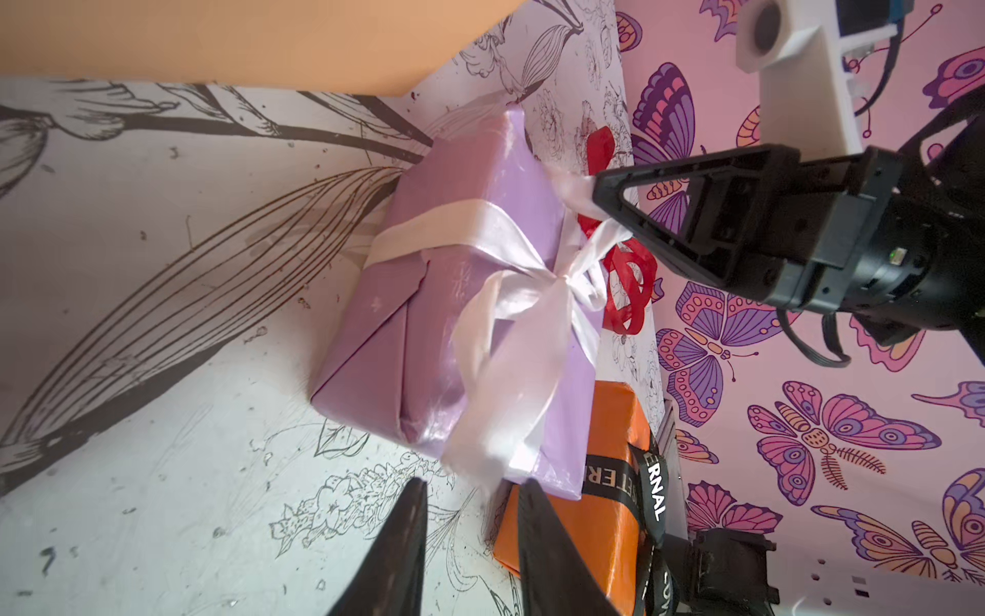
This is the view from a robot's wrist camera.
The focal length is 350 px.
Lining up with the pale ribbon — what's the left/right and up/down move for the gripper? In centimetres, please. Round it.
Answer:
Adjust 2 centimeters right and 3 centimeters up.
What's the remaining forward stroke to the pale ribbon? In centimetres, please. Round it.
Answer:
6 centimeters.
